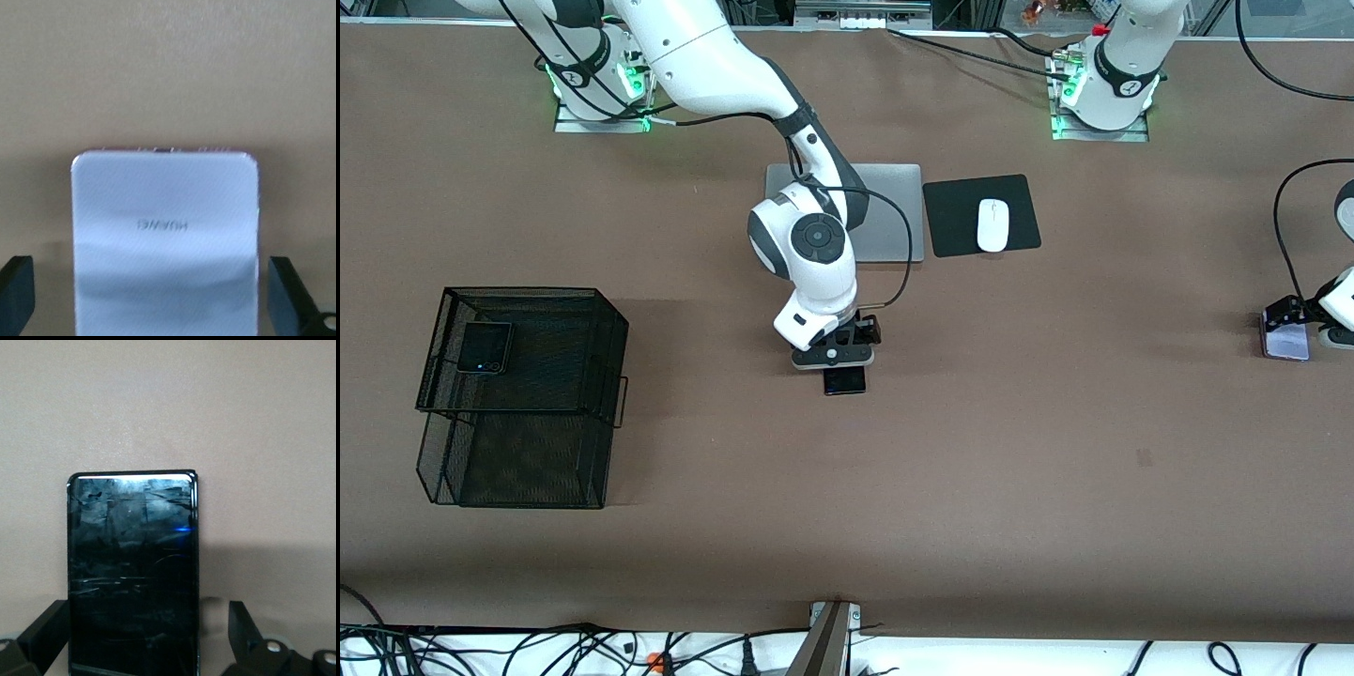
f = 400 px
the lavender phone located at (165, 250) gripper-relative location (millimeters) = 6 right / 10 up / 8 back
